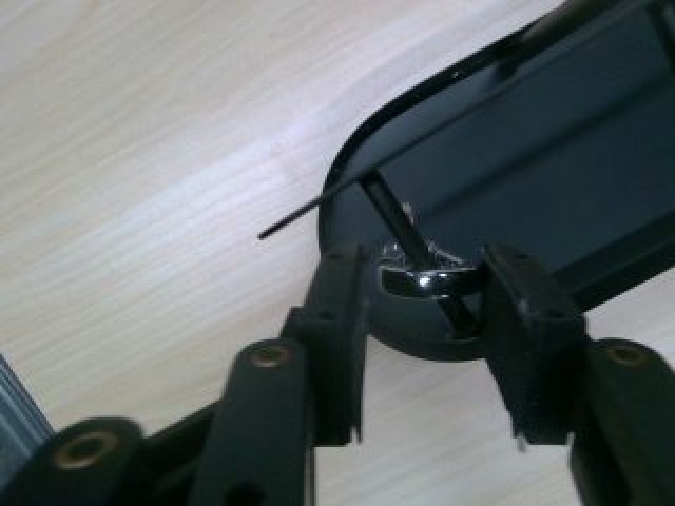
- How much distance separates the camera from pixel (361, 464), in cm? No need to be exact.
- about 30 centimeters
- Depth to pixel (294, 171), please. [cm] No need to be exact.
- about 27 centimeters
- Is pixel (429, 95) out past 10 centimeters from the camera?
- yes
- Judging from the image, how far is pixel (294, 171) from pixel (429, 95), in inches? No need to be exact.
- about 4 inches
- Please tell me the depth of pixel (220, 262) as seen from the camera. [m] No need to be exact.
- about 0.29 meters
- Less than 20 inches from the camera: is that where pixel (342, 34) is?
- yes
